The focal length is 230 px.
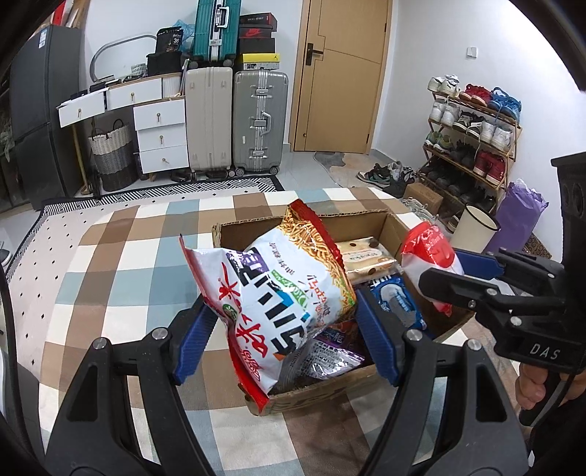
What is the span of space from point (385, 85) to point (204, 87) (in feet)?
7.308

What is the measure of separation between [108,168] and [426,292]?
1.949 metres

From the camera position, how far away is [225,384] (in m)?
0.188

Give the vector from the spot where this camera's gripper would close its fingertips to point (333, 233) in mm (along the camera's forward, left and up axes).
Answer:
(128, -54, 30)

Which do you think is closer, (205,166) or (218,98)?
(218,98)

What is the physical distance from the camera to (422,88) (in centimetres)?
170.4

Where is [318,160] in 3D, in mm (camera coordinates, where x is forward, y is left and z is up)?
(2277, -325, 730)

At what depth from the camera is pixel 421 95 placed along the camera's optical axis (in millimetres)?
1749

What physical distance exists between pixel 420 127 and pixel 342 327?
247.6cm

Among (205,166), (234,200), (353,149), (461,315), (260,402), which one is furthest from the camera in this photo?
(353,149)

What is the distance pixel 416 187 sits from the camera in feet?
4.968

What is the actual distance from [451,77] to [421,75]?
77.3cm

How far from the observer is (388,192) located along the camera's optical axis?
1.758 m

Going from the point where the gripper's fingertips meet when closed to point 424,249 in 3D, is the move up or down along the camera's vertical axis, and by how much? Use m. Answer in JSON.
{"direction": "up", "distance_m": 0.022}

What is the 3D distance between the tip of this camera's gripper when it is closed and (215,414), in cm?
16.6

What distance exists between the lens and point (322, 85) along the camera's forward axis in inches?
81.14

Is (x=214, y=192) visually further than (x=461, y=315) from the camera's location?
Yes

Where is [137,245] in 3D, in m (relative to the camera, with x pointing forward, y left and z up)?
(0.330, 0.263, -0.028)

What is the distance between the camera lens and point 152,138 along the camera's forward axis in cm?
130.2

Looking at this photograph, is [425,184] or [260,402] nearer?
[260,402]

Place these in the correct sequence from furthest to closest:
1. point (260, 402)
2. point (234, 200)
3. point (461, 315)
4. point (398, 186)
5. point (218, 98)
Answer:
point (398, 186), point (218, 98), point (234, 200), point (461, 315), point (260, 402)

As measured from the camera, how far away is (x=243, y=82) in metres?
1.265

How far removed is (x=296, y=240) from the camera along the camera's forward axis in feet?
0.385

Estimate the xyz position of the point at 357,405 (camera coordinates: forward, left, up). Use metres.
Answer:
(0.174, -0.073, -0.185)

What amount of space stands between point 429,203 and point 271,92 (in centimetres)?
136.7

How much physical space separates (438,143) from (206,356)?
6.437 feet

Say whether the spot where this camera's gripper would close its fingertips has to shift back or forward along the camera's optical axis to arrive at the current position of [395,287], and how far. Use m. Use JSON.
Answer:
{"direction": "forward", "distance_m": 0.071}
